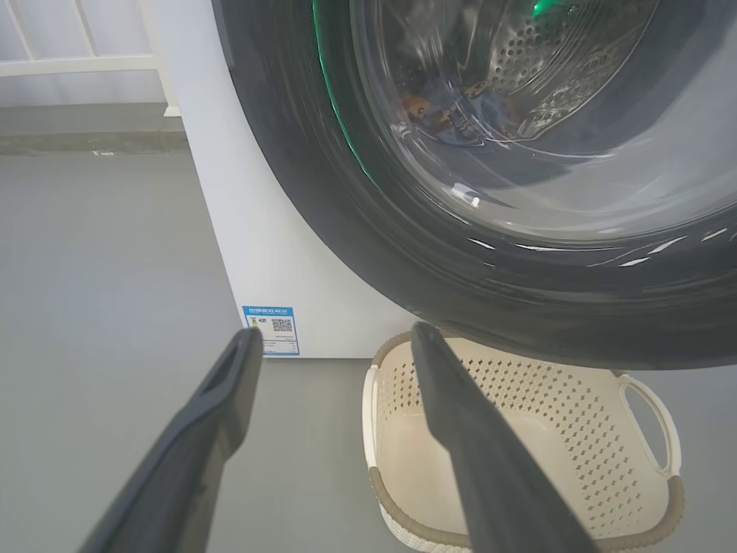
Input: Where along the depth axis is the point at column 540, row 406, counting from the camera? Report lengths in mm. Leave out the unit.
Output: 505
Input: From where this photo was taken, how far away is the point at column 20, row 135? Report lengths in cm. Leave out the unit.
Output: 86.3
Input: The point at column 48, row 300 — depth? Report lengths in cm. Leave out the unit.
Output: 62.1
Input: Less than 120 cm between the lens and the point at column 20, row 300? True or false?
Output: true
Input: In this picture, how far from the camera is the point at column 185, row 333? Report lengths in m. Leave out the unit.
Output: 0.604
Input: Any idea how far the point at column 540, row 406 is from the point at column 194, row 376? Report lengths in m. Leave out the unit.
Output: 0.485
